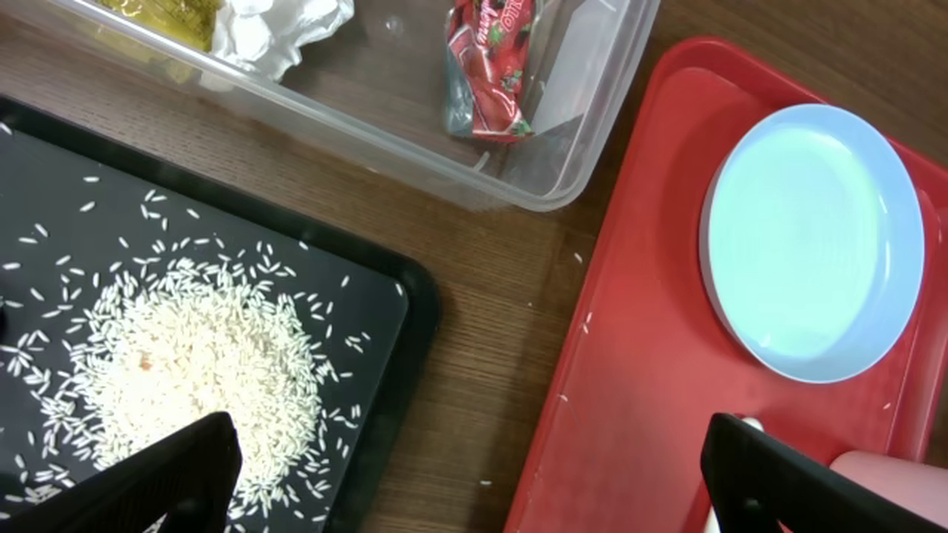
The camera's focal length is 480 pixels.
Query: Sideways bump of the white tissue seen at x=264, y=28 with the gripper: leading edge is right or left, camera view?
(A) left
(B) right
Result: A
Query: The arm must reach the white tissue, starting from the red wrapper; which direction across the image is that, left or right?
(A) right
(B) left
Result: B
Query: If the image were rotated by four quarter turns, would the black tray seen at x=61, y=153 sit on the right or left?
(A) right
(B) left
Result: B
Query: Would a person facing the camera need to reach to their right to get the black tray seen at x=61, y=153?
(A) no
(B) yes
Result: B
